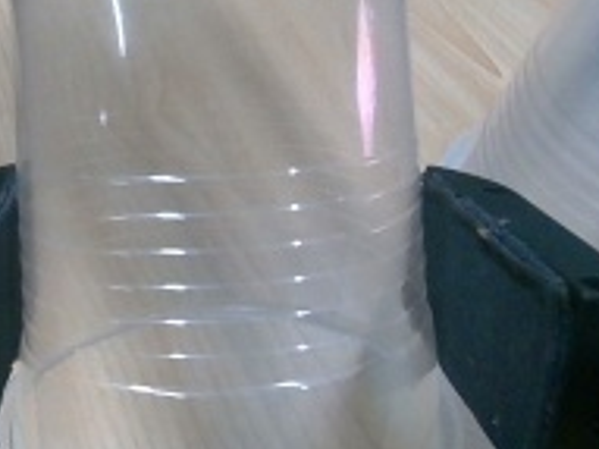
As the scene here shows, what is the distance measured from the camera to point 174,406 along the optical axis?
93 mm

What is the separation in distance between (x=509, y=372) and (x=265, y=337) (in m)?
0.030

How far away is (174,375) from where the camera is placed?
0.093 meters

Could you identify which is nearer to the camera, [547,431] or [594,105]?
[547,431]

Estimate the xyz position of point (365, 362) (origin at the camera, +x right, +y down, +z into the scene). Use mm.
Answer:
(8, 19, 100)

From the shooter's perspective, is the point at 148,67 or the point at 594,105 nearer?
the point at 148,67

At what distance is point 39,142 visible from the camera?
0.304 feet

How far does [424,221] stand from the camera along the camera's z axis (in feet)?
0.371

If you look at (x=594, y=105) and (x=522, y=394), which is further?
(x=594, y=105)

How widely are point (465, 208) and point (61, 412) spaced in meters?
0.063

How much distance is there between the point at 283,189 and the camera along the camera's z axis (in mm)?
95

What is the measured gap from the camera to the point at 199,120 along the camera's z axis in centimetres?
9.2

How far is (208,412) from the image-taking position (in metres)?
0.093

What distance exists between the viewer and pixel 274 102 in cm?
9.4

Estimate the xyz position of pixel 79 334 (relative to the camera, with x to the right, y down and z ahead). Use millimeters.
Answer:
(-30, 15, 92)

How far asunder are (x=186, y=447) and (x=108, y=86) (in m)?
0.050

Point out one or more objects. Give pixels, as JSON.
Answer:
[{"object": "single clear plastic cup", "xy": [214, 199]}]
